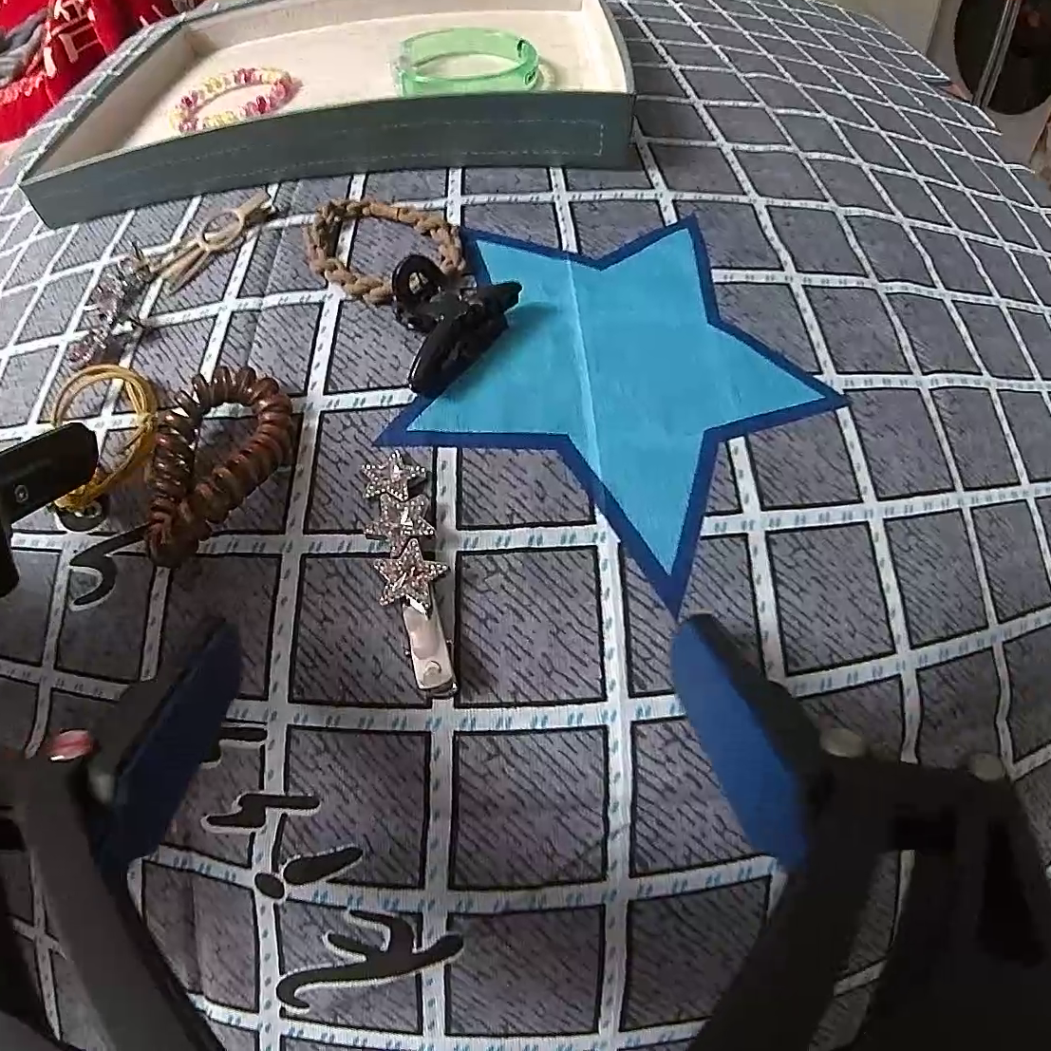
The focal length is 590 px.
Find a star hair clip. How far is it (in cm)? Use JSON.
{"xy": [410, 549], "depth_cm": 13.7}
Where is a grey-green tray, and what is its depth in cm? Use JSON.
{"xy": [334, 149], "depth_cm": 20.6}
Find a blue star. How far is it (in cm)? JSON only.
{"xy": [610, 369], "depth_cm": 16.1}
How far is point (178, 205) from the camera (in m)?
0.228
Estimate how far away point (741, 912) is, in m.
0.091
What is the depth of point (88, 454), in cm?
13.8
